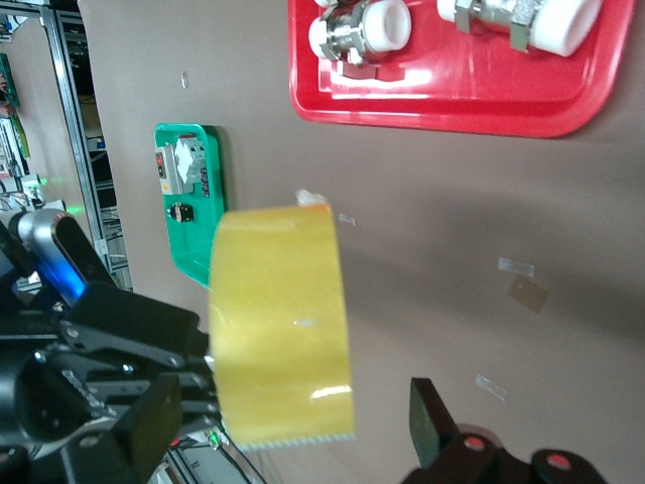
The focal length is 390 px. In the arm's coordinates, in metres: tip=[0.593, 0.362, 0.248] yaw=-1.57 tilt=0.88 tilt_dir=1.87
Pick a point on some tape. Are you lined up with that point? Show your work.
Tape: at (280, 324)
Going straight down, the gripper lands at: (299, 385)
Gap right in the image ≈ -0.005 m
Gap up in the image ≈ 0.029 m
Image right, in the arm's axes = (cos(yaw), sin(yaw)) = (cos(-1.57), sin(-1.57)) = (0.001, -1.000)
Image up, in the arm's axes = (-sin(yaw), cos(yaw)) = (1.000, 0.001)
Move = gap right × image right + gap up × image up = -0.005 × (0.001, -1.000) + 0.029 × (1.000, 0.001) = (0.029, 0.005) m
New position = tip + move = (0.593, 0.362) + (0.029, 0.005) = (0.622, 0.367) m
Distance to move = √(0.029² + 0.005²) = 0.029 m
Lined up (within 0.02 m)? 0.029 ≥ 0.02, so no
